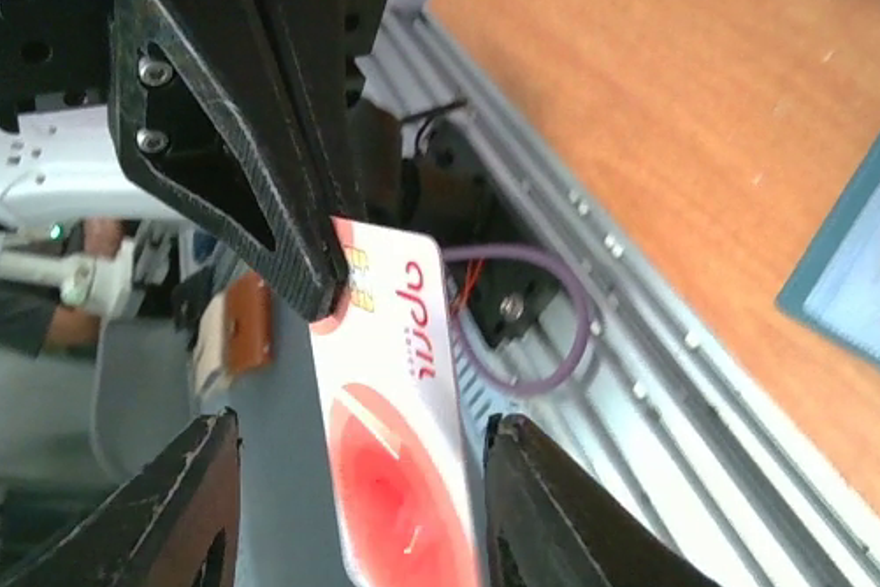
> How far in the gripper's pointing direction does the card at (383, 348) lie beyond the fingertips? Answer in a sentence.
Only counting the approach direction, the card at (383, 348) is forward of the fingertip plane by 2.2 centimeters.
